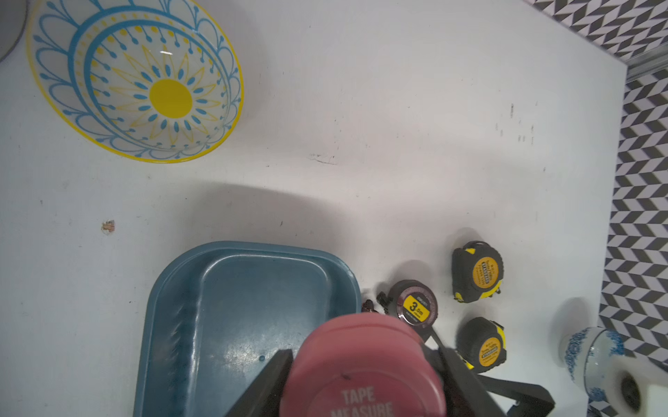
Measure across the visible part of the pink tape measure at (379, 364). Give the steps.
True size ≈ 5.0 cm
Endpoints: (292, 364), (430, 364)
Size in pixels = 430 - 292 = 138 px
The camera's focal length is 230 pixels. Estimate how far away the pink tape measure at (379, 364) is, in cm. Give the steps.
Distance = focal length * true size / size in pixels = 230 * 5.0 / 138 = 8.3 cm
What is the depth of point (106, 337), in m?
0.22
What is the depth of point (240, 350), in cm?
25.5
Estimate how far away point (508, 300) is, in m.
0.40
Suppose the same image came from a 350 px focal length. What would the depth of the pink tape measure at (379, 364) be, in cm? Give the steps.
Distance = focal length * true size / size in pixels = 350 * 5.0 / 138 = 12.7 cm
